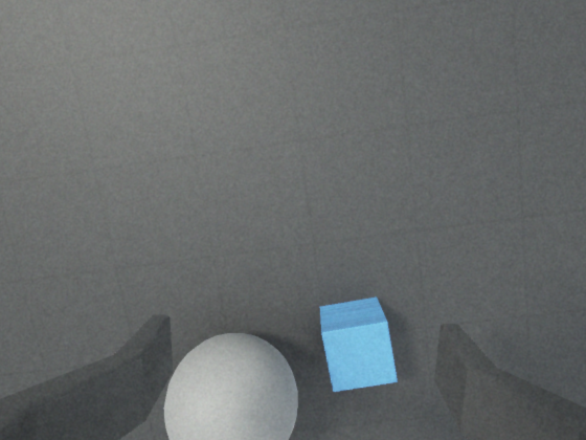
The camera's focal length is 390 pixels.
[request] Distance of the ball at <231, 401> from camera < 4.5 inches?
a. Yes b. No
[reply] b
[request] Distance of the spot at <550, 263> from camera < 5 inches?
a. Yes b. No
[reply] b
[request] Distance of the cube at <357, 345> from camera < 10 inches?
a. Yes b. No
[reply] a
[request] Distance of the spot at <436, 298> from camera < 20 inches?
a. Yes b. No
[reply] a
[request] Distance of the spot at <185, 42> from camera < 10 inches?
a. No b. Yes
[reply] b
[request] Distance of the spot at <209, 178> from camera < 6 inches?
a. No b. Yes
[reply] a
